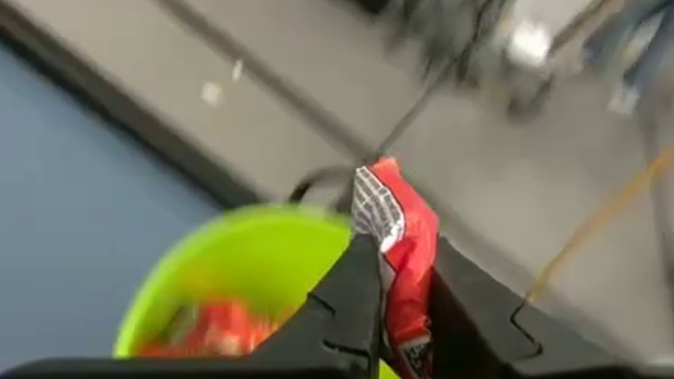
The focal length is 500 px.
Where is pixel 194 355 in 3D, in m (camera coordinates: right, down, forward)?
(-0.066, 0.077, 0.237)

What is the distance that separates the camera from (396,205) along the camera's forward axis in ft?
0.338

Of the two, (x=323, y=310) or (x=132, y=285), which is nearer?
(x=323, y=310)

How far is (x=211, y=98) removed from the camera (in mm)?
1553

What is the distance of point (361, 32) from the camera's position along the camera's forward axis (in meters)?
2.243

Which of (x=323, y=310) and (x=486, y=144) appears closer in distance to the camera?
(x=323, y=310)

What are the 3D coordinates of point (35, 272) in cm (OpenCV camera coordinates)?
(-15.5, 4.3, 26.2)

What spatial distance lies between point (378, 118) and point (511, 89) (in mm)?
1166

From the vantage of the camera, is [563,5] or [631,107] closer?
[563,5]

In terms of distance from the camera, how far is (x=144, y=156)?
33.0 cm

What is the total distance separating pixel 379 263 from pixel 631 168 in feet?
11.313

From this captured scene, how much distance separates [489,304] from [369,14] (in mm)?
2415

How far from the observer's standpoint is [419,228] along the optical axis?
9.8 centimetres

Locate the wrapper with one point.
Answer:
(385, 193)

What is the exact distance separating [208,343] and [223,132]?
1320 mm

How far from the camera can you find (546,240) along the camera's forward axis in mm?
2089

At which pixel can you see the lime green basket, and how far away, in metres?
(219,274), 0.235 metres

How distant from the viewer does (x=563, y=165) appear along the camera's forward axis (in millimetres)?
2563

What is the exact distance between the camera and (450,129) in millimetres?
2186
